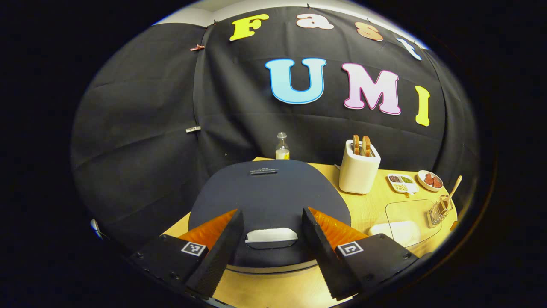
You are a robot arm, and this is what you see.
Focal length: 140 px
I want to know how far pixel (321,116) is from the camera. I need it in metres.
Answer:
Looks like 0.620 m.
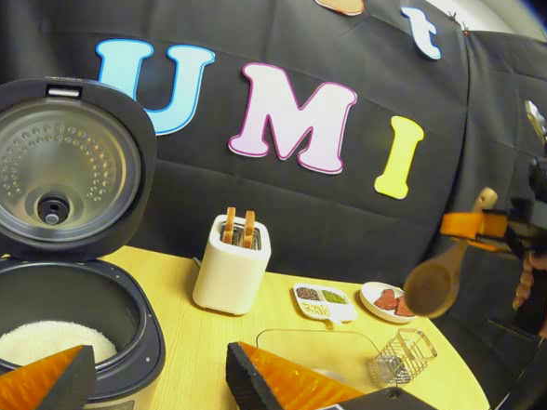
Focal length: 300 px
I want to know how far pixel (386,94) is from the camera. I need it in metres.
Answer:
Looks like 0.863 m.
